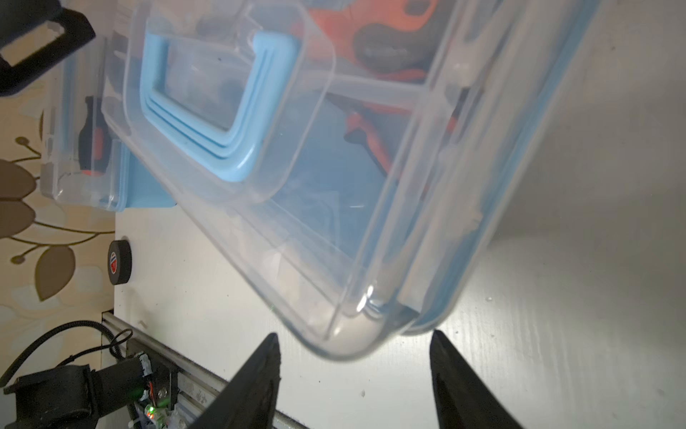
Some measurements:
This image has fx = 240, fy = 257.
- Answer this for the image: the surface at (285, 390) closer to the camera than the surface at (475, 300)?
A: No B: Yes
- A: No
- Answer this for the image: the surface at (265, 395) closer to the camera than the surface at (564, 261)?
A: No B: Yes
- B: Yes
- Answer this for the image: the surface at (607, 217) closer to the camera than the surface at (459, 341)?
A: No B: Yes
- B: Yes
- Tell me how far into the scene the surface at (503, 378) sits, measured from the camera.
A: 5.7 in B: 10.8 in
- A: 5.7 in
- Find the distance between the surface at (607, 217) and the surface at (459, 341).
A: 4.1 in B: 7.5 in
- A: 4.1 in
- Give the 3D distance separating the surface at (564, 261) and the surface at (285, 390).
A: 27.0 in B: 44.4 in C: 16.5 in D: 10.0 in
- D: 10.0 in
